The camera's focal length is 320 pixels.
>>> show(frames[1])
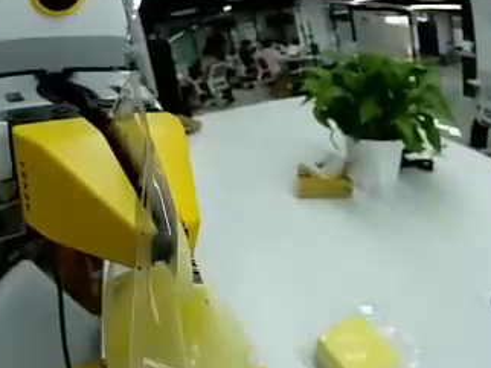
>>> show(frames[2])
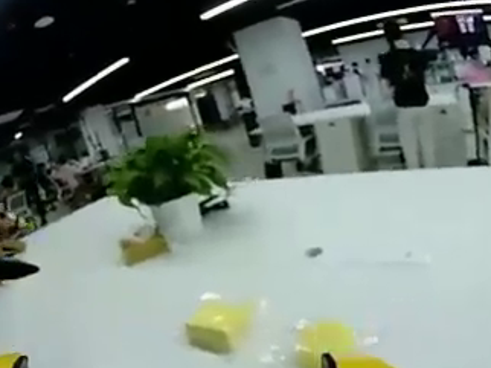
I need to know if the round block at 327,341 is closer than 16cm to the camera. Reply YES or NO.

NO

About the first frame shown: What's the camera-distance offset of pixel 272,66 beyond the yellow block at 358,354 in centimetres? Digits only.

533.7

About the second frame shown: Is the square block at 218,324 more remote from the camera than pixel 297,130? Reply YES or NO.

NO

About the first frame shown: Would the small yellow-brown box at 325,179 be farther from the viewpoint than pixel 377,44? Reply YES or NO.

NO

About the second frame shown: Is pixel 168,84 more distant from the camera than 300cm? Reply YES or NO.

YES

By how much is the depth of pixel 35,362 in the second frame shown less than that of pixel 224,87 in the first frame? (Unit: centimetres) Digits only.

531.4

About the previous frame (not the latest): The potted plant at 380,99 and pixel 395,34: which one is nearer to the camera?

potted plant at 380,99

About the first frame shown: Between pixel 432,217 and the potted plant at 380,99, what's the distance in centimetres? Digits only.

27.0

